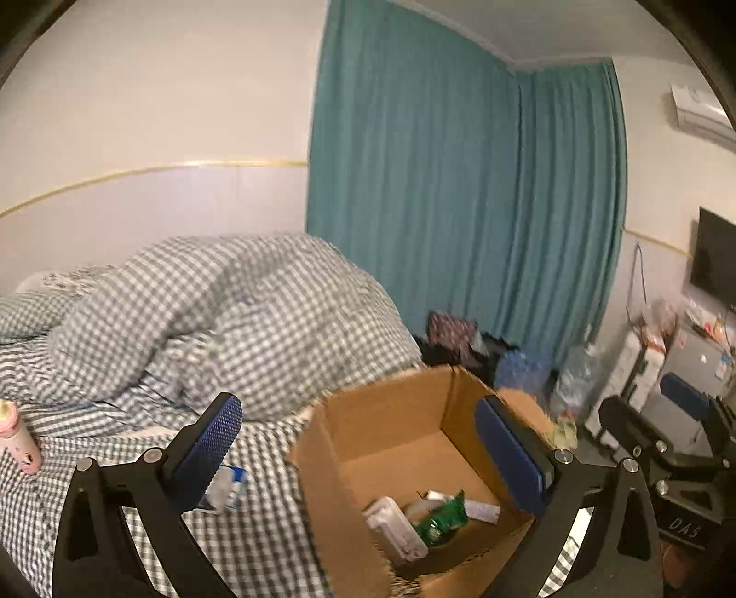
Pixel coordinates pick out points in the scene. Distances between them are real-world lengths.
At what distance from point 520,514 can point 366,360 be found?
0.406 meters

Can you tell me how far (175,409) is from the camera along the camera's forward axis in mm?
470

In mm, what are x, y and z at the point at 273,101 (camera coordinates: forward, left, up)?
(995, 389, 987)

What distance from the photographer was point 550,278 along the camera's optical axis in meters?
1.734

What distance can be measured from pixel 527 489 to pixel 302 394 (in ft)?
1.581

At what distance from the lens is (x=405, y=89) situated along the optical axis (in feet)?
4.070

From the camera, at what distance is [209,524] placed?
0.286 meters

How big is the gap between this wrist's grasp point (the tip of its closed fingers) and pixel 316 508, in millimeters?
259

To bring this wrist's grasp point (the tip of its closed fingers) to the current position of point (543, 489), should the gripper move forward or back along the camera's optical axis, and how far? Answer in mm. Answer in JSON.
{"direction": "back", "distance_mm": 74}

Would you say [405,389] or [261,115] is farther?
[261,115]

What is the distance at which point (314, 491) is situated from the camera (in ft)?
0.988

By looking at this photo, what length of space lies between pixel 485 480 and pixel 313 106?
5.060 feet

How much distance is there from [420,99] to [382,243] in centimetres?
94.8

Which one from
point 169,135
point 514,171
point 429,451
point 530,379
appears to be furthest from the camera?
point 514,171

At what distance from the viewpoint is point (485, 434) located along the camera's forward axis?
3.88 inches

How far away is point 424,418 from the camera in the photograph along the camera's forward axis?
46.2cm

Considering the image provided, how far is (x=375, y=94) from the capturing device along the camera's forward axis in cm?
119.9

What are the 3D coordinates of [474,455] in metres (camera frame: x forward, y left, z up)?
(0.401, -0.194, -0.232)

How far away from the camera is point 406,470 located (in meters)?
0.413

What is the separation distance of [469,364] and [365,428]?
1.649 metres

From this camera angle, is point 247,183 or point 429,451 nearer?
point 429,451

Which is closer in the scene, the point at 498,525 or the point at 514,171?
the point at 498,525

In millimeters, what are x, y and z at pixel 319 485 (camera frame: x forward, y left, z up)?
(293, 44, -204)

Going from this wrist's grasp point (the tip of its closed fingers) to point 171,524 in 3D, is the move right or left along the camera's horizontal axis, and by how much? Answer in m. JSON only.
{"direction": "left", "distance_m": 0.043}

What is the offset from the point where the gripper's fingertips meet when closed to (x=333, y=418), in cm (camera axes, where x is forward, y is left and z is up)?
(26.2, 3.4, -11.6)

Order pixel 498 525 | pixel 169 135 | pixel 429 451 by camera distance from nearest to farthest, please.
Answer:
pixel 498 525 < pixel 429 451 < pixel 169 135

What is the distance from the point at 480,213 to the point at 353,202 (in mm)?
998
